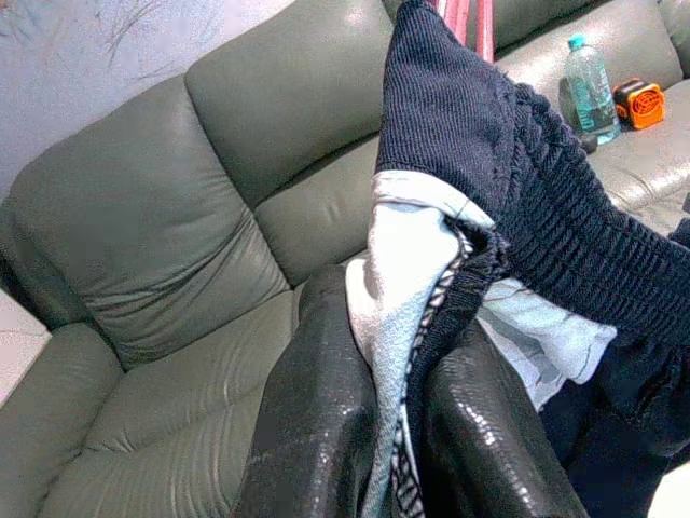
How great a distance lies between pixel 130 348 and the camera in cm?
107.6

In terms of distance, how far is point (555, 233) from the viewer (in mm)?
98

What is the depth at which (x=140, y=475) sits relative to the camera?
792 mm

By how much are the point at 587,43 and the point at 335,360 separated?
4.076ft

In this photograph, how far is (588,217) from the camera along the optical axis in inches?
3.88

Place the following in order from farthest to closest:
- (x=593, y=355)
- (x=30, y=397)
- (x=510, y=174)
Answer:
(x=30, y=397)
(x=593, y=355)
(x=510, y=174)

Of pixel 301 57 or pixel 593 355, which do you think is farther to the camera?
pixel 301 57

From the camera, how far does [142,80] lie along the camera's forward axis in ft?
3.492

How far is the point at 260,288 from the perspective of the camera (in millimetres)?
1076

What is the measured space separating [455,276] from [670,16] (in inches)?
53.59

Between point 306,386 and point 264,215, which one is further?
point 264,215

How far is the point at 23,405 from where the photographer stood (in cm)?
92.6

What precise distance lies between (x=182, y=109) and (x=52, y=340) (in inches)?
25.94

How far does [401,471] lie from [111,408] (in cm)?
111.9

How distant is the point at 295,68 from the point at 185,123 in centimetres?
29.0

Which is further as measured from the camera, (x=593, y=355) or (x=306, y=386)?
(x=593, y=355)

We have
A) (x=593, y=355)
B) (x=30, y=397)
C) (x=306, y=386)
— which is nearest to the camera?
(x=306, y=386)

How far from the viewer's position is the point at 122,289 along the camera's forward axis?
1.044m

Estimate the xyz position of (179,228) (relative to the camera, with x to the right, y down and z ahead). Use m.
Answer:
(-0.400, -0.071, 1.036)

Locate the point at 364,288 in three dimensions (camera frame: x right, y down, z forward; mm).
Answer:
(3, 5, 71)

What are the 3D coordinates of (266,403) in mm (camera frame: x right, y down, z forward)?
(-12, 22, 65)

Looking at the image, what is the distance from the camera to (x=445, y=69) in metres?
0.081

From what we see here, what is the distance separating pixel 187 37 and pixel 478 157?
1.164 m
